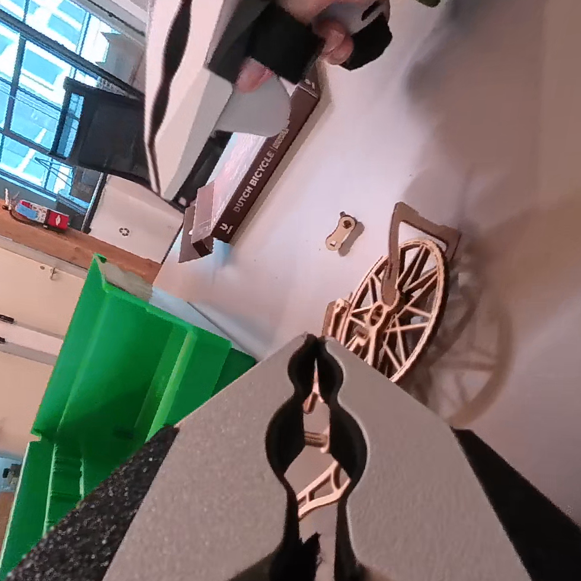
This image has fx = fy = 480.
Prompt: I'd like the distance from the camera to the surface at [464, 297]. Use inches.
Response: 6.9 inches

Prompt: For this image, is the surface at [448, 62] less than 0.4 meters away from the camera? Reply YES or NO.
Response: YES

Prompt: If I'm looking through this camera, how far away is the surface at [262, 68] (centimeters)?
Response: 23.7 centimeters

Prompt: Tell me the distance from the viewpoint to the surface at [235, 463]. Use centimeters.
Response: 8.3 centimeters

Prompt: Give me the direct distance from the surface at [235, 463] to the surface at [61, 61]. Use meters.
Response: 6.374 meters

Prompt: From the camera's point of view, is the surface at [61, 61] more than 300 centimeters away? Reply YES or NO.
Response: YES

